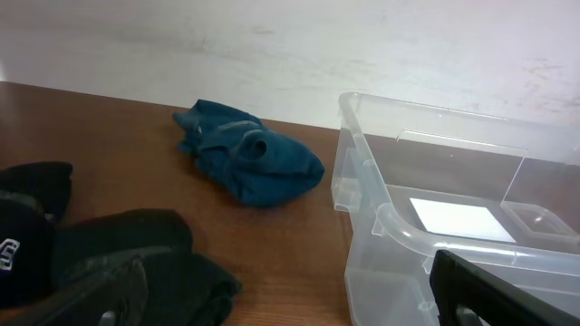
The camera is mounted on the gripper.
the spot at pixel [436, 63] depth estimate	57.0 cm
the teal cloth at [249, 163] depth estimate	35.8 cm
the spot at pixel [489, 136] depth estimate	40.9 cm
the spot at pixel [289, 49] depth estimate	55.9 cm
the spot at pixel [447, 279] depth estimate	8.6 cm
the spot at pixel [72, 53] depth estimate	57.0 cm
